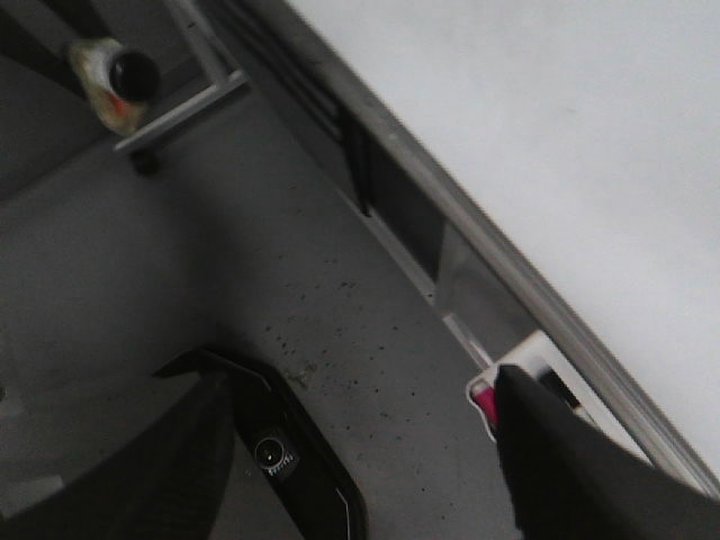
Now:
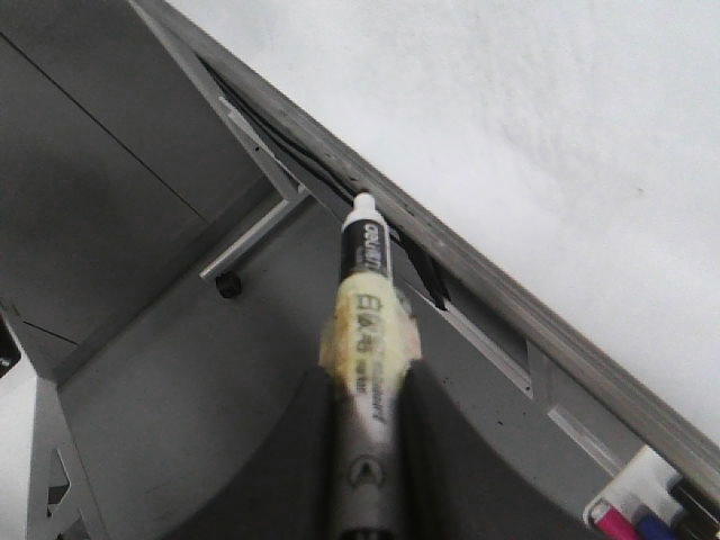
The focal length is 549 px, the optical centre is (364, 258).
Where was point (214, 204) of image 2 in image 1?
hidden
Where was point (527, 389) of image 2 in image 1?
[429, 296]
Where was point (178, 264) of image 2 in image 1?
[90, 131]
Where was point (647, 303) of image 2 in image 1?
[557, 208]
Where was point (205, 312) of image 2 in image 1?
[115, 186]
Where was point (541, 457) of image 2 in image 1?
[426, 362]
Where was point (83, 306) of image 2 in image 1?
out of view
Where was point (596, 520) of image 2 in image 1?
[475, 394]
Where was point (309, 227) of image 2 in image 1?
[238, 117]
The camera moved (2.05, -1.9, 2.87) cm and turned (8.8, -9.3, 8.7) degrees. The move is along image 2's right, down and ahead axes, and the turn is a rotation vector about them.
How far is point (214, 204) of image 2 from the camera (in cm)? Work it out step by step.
Same point in image 1: hidden, so can't triangulate
Estimated depth ~ 126.4 cm
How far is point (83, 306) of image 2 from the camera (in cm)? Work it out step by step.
Same point in image 1: out of view, so can't triangulate
Estimated depth ~ 125.1 cm
